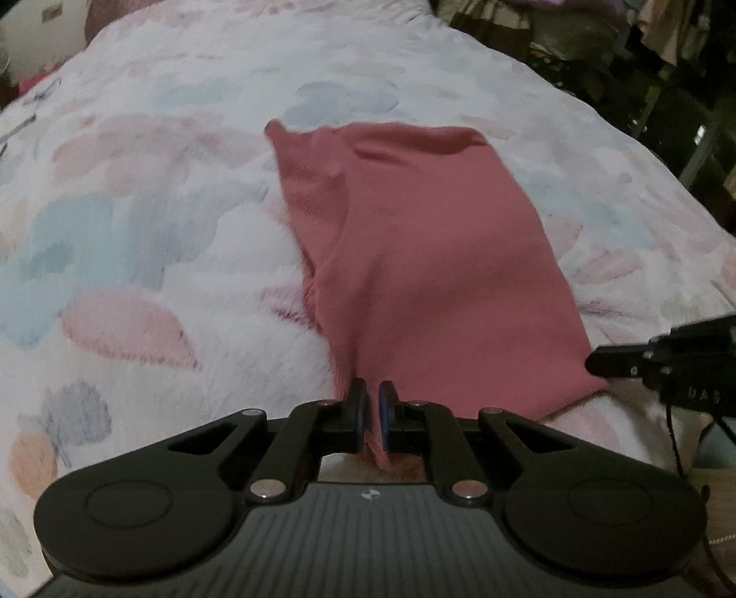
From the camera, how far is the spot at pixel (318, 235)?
19.3 cm
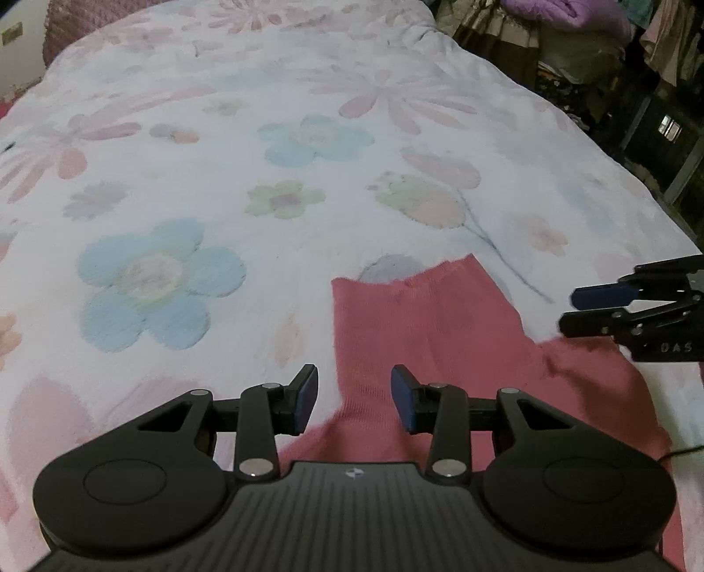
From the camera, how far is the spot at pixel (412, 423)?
9.8 cm
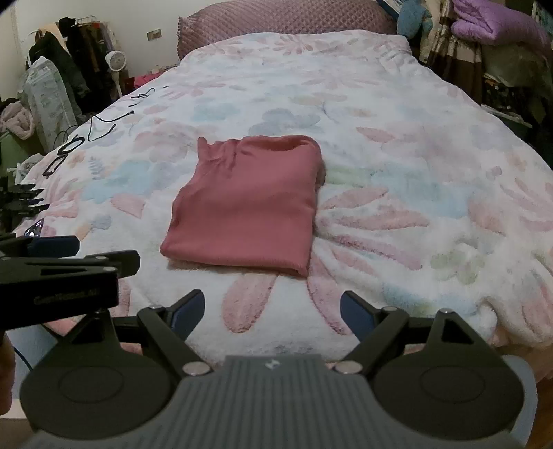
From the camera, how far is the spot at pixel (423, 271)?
26.5 cm
